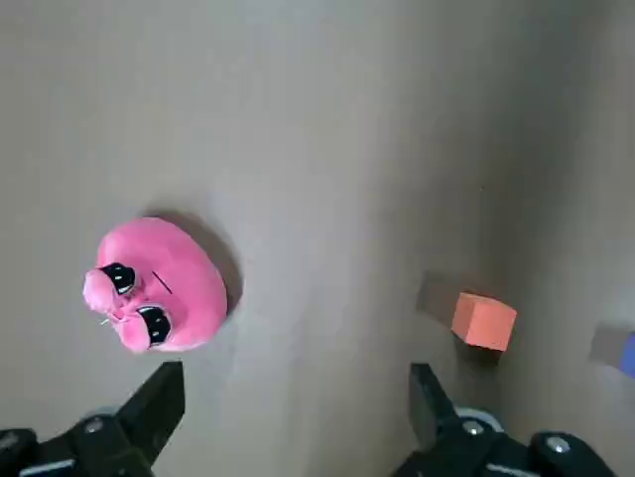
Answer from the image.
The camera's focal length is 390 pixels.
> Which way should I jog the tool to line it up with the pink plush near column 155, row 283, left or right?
Left
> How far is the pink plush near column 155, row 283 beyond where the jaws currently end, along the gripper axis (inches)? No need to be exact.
12 in
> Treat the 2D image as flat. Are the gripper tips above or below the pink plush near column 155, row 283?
Below
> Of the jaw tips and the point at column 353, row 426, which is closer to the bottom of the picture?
The point at column 353, row 426
